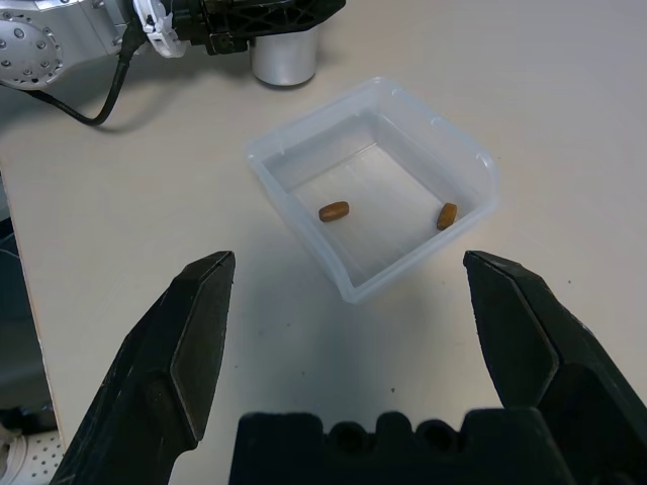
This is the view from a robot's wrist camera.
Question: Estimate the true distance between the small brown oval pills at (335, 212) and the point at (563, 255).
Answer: Roughly 126 millimeters

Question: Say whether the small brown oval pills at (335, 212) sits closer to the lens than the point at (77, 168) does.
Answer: Yes

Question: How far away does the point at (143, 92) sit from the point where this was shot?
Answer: Roughly 348 millimeters

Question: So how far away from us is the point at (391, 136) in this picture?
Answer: Roughly 277 millimeters

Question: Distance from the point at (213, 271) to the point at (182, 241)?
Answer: Roughly 146 millimeters

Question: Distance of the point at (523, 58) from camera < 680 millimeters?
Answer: Yes

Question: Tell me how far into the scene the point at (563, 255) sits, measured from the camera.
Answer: Roughly 212 millimeters

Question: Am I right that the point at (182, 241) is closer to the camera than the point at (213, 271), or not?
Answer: No

